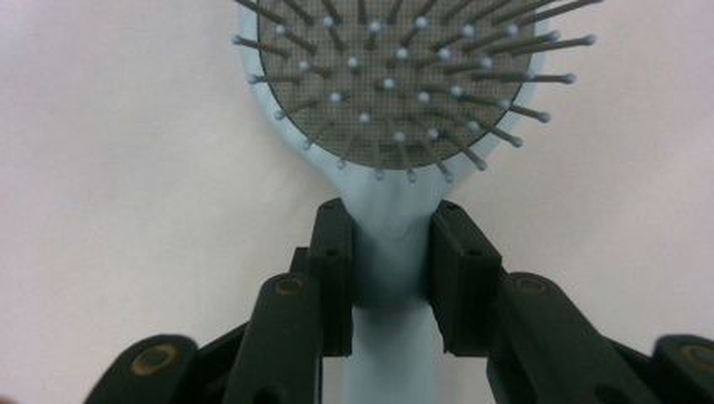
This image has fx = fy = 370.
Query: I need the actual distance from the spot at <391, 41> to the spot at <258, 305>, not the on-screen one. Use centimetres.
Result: 5.6 centimeters
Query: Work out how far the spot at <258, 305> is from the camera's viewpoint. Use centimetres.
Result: 6.3 centimeters
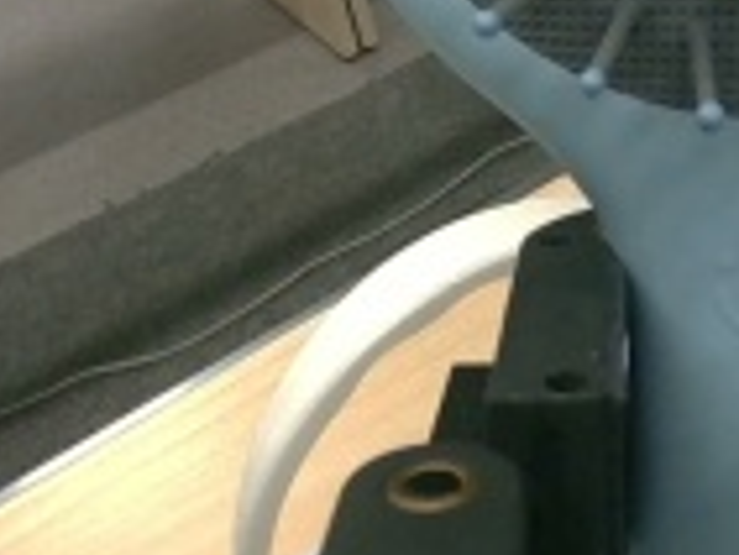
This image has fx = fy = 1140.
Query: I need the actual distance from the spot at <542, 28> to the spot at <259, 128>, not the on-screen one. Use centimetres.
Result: 165.3 centimeters
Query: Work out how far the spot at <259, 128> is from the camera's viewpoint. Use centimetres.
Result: 171.8 centimeters
